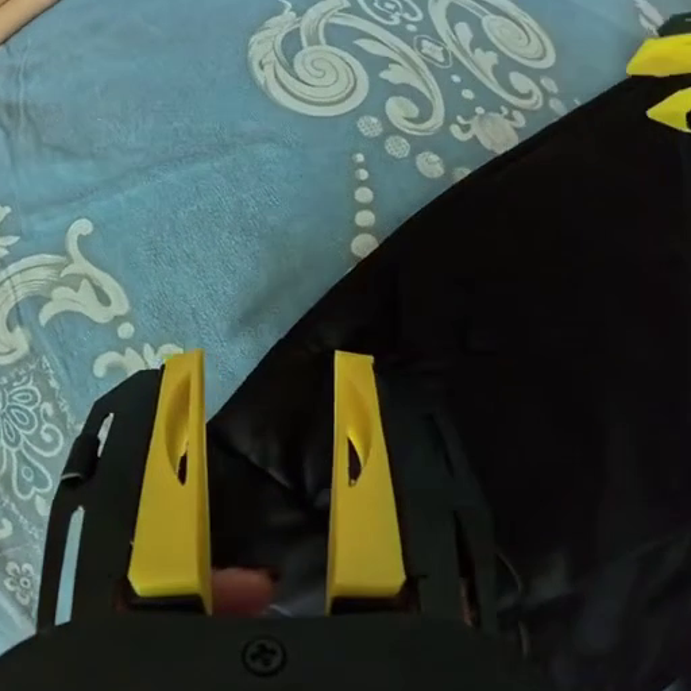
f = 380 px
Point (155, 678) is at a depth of 3.6cm.
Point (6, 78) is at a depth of 17.1cm.
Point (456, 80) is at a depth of 20.8cm.
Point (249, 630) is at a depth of 4.6cm.
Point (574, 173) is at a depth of 20.6cm.
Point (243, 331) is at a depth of 18.7cm.
